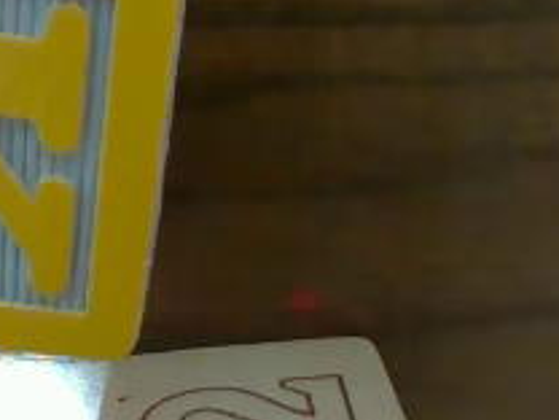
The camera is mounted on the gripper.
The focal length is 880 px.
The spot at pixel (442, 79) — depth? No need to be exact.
4 inches
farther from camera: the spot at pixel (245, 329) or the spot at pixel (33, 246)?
the spot at pixel (245, 329)
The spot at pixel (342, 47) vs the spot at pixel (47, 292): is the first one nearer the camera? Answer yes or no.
no
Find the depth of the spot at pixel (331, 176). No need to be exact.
4 inches
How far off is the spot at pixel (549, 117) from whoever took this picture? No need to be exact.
4 inches
